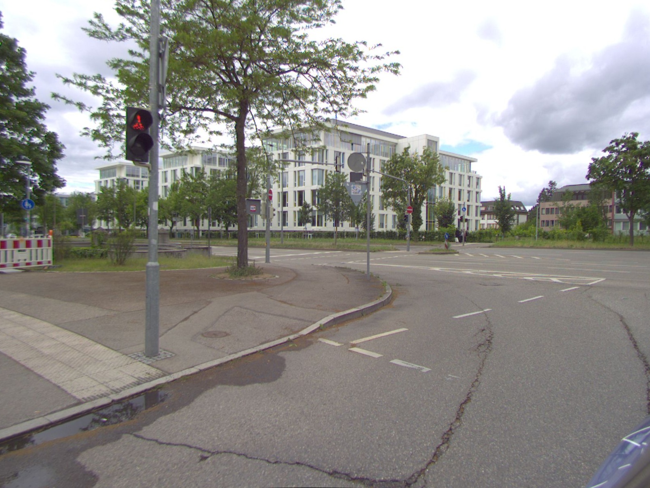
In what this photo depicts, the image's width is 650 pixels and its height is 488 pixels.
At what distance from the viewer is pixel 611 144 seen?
3389 centimetres

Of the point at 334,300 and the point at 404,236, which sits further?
the point at 404,236

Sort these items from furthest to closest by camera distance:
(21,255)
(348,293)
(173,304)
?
(21,255) > (348,293) > (173,304)

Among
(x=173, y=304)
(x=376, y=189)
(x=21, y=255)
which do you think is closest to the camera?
(x=173, y=304)

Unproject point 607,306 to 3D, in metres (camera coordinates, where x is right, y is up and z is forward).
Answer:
(6.09, -1.29, 8.95)

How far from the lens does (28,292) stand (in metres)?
8.27

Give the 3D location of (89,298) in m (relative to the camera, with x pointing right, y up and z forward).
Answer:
(-4.61, -1.03, 7.74)

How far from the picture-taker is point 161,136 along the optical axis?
4.79m

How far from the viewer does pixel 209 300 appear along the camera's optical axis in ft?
26.1

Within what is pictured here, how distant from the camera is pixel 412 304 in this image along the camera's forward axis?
8924mm

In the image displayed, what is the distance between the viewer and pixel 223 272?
42.1 ft

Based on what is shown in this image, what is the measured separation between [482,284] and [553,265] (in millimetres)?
8015

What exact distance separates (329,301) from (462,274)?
9790 millimetres

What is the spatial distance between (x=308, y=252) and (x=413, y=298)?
72.5ft

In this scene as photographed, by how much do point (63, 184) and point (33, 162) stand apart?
2.01 m

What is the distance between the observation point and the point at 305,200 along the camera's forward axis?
71621 millimetres

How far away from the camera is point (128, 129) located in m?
4.52

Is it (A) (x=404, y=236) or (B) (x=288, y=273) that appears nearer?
(B) (x=288, y=273)

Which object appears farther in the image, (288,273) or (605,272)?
(605,272)

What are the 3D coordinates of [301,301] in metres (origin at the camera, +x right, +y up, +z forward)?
(-0.49, -1.12, 8.26)

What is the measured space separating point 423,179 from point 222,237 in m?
43.0

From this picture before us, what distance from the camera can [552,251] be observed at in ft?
97.7

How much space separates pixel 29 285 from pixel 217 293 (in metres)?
4.70
